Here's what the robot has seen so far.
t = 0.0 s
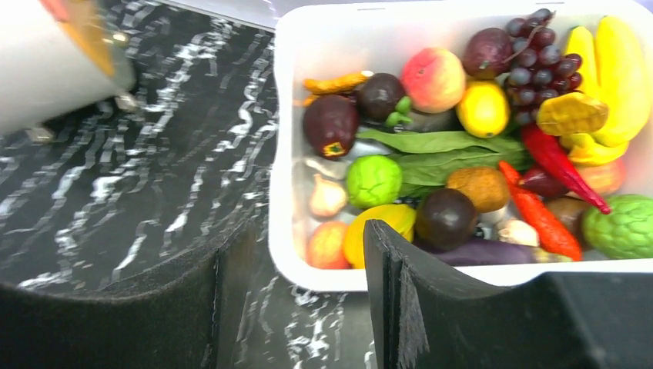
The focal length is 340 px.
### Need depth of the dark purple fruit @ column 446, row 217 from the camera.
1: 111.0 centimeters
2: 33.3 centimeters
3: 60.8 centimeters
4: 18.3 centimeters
2

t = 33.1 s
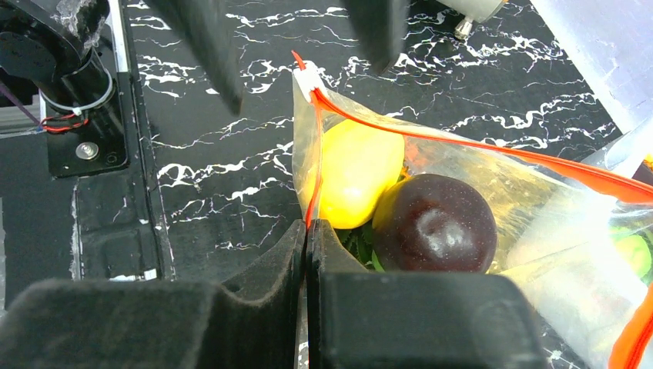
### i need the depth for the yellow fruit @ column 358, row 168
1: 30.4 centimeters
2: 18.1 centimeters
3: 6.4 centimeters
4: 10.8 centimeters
2

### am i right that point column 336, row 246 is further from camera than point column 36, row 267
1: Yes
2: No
2

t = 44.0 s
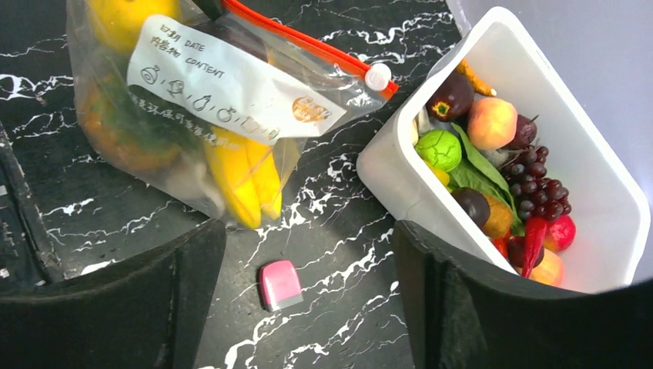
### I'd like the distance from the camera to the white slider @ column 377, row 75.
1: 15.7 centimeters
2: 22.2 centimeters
2

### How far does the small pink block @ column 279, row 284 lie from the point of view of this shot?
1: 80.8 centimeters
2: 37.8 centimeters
2

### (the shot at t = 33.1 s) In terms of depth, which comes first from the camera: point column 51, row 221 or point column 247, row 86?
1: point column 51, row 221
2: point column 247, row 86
1

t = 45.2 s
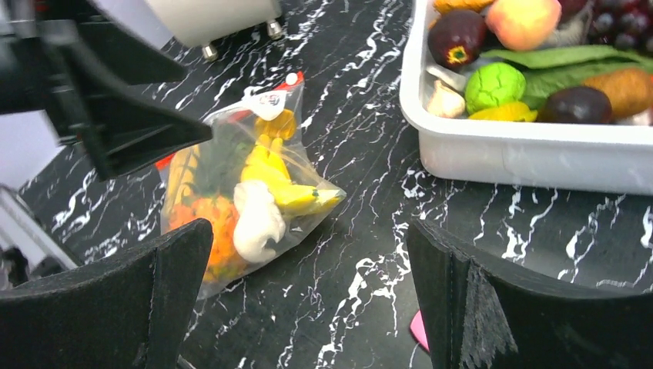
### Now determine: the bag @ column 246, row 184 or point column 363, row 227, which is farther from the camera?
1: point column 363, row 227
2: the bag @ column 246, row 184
1

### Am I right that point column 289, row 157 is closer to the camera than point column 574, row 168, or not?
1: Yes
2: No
2

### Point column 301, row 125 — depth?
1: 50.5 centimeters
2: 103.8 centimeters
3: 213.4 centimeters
1

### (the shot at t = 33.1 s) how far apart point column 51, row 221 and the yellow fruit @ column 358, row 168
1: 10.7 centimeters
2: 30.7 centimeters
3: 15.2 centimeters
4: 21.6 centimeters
2

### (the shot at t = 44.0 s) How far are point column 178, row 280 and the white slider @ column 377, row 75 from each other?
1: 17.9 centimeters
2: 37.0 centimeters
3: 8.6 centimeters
1

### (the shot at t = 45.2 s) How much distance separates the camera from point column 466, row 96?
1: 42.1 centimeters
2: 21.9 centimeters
1

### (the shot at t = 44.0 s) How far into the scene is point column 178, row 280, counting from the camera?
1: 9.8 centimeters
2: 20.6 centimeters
1

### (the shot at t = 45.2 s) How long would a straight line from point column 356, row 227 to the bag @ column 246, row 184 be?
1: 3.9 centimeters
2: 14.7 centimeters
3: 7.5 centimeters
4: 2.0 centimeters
2

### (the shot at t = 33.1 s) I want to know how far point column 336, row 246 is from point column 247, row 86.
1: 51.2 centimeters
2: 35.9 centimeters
2

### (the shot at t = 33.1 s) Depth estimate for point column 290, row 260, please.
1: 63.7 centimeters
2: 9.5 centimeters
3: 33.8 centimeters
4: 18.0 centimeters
2

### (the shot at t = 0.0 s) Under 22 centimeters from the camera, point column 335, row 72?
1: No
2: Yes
1

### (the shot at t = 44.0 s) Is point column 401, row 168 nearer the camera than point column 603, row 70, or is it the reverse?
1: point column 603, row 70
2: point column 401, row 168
2

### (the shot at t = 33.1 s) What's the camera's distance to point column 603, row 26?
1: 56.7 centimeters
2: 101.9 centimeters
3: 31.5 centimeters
1

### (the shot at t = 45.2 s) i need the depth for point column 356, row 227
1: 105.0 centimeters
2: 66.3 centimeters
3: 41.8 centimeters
3

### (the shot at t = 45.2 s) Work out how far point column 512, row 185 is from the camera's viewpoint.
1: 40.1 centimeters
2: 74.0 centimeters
1

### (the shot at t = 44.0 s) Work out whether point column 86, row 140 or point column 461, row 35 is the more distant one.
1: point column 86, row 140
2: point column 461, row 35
2

